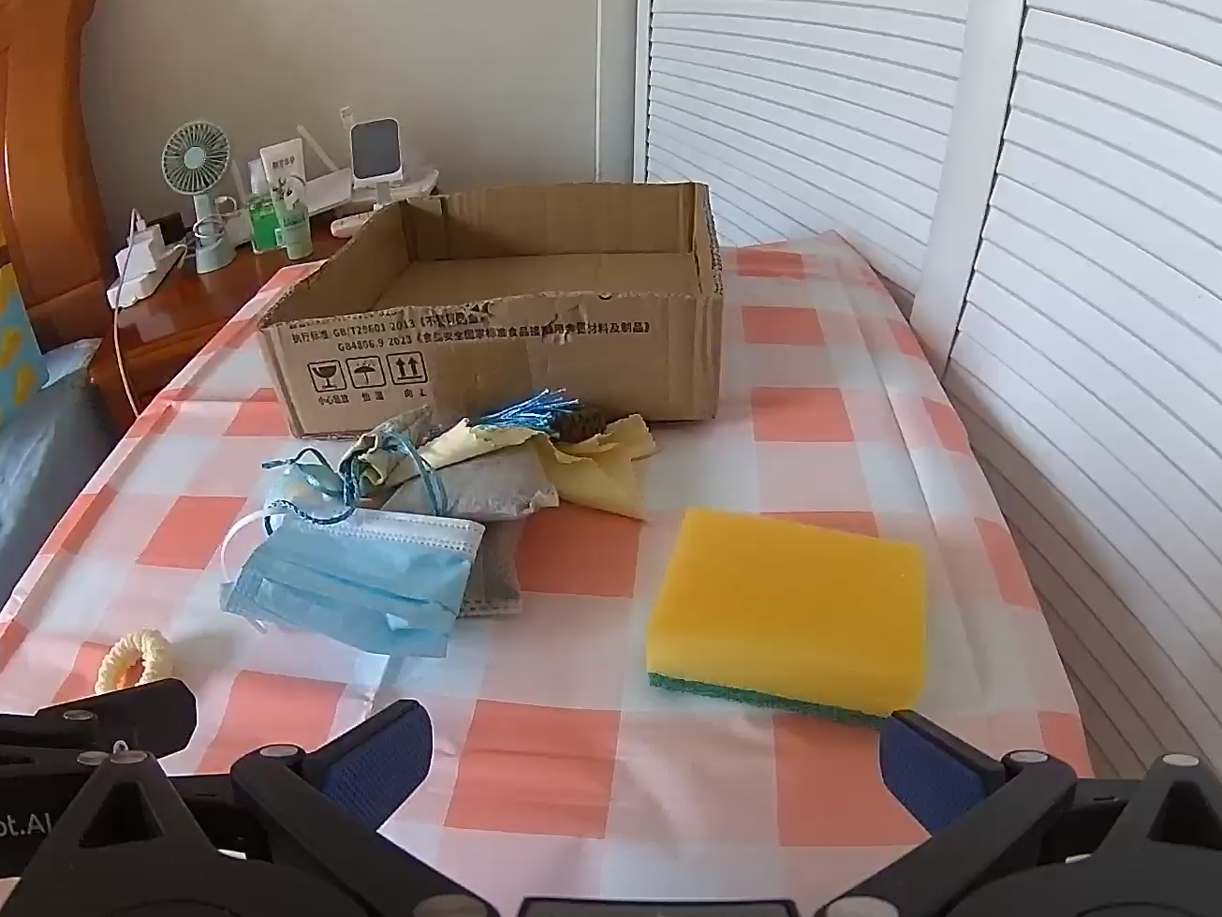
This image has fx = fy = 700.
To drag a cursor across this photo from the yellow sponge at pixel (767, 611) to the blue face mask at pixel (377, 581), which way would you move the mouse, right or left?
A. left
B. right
A
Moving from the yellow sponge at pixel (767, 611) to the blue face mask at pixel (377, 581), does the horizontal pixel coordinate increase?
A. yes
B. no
B
